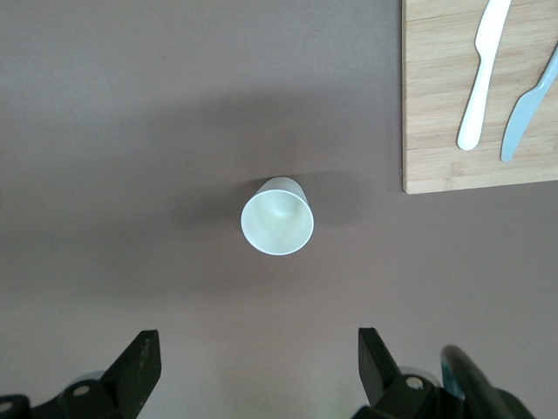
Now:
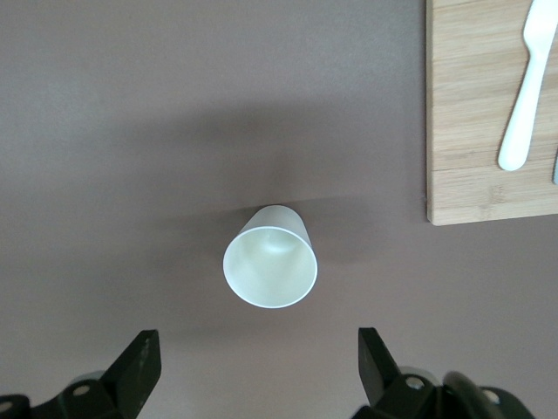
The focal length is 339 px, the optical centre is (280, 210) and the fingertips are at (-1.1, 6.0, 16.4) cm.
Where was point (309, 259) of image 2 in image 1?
[307, 216]
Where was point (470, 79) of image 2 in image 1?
[435, 77]
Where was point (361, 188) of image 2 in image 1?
[350, 164]
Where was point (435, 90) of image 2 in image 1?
[408, 85]
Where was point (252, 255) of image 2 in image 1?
[262, 215]
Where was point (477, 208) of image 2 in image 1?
[442, 180]
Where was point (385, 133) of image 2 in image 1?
[370, 119]
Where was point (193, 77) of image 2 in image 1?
[215, 71]
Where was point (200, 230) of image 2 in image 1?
[219, 198]
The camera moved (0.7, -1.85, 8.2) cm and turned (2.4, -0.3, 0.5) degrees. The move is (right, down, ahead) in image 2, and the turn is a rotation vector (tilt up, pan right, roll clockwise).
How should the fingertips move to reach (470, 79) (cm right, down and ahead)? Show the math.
In image 1: (435, 77)
Lens distortion: small
With the camera's turn undone = (435, 77) rotated by (-2.4, 0.3, -0.5) degrees = (434, 92)
Shift in x = 434 - 470 = -36 px
Pixels from centre = 434 - 280 = 154 px
Depth = (focal length * move right - pixels from centre * move ahead) / shift = (339 * 0.7 - 154 * 8.2) / (-36) = (237.3 - 1262.8) / (-36) = -1025.5 / (-36) = 28.5 cm
Right of the camera ≈ 16.2 cm
Down from the camera ≈ -11.2 cm
Offset = (right, down, depth) - fingertips = (16.2, -11.2, 28.5) - (-1.1, 6.0, 16.4) = (17.3, -17.2, 12.1) cm
Would the fingertips close on that exact spot? no
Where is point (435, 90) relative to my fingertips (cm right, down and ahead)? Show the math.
In image 1: (408, 85)
Lens distortion: small
With the camera's turn undone = (408, 85) rotated by (-2.4, 0.3, -0.5) degrees = (407, 100)
Shift in x = 407 - 435 = -28 px
Pixels from centre = 407 - 280 = 127 px
Depth = (focal length * move right - pixels from centre * move ahead) / shift = (339 * 0.7 - 127 * 8.2) / (-28) = (237.3 - 1041.4) / (-28) = -804.1 / (-28) = 28.7 cm
Right of the camera ≈ 13.3 cm
Down from the camera ≈ -10.3 cm
Offset = (right, down, depth) - fingertips = (13.3, -10.3, 28.7) - (-1.1, 6.0, 16.4) = (14.4, -16.3, 12.3) cm
Would the fingertips close on that exact spot? no
